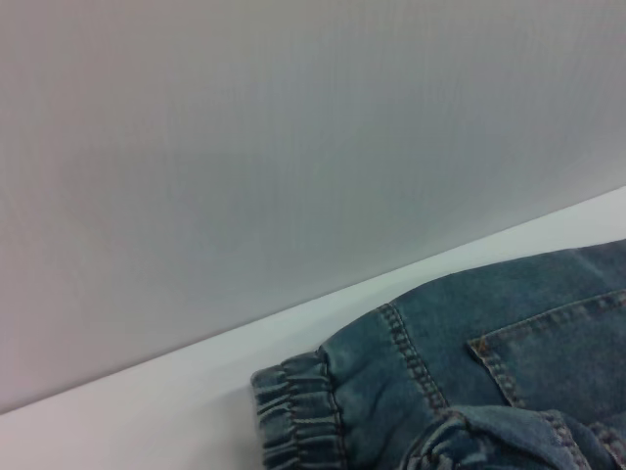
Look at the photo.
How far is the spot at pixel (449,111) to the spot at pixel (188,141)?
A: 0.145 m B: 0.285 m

A

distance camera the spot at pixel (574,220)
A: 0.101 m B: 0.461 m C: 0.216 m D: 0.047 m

B

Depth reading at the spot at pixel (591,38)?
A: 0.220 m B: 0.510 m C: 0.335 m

C

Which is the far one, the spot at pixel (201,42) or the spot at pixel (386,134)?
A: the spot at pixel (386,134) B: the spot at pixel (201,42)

A

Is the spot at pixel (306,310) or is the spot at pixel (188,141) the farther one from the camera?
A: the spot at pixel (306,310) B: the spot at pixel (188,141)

A

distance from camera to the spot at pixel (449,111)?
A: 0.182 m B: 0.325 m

B

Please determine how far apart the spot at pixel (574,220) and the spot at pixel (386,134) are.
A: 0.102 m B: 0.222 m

B

